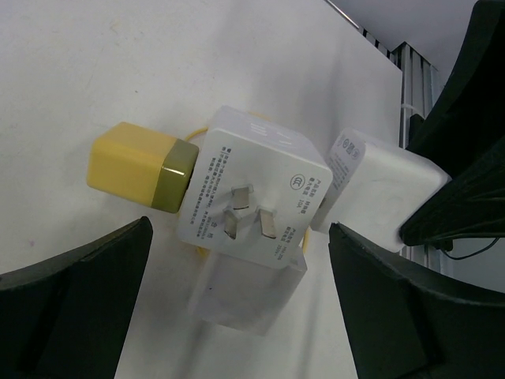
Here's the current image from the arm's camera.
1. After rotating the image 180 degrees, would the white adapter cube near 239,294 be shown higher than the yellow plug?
yes
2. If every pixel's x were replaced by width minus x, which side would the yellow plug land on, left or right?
right
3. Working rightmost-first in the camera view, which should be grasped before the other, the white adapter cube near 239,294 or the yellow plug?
the white adapter cube
